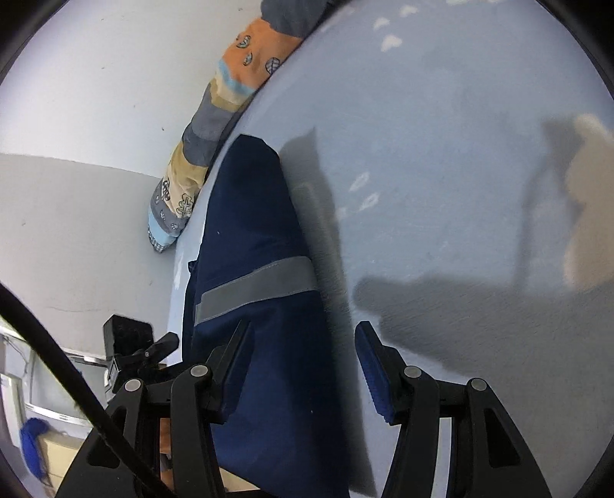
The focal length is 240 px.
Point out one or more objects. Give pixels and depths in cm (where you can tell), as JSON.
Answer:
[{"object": "navy garment", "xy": [261, 275]}, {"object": "pale blue bed", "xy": [441, 153], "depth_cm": 13.0}, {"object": "patterned quilt", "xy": [203, 153], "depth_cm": 63.1}]

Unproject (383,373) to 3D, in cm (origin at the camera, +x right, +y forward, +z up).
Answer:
(3.2, 8.3, -4.4)

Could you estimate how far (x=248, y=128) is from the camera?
1.568 feet

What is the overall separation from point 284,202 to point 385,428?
0.219 metres

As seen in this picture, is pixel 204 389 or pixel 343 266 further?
pixel 343 266

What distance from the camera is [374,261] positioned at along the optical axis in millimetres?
168

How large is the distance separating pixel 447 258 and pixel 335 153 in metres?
0.156

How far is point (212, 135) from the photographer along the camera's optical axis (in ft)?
1.888

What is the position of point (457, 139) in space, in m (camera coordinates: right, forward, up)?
(0.106, 0.119, 0.085)

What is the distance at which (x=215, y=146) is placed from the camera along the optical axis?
2.055 feet

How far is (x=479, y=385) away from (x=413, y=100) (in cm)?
20.7

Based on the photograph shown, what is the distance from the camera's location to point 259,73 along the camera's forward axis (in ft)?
1.375

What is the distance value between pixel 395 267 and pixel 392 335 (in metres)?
0.047

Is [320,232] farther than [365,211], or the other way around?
[320,232]

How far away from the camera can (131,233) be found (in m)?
1.033

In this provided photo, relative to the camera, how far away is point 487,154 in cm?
10.2

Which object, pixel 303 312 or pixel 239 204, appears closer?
pixel 303 312

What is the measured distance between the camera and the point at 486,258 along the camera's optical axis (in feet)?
0.337
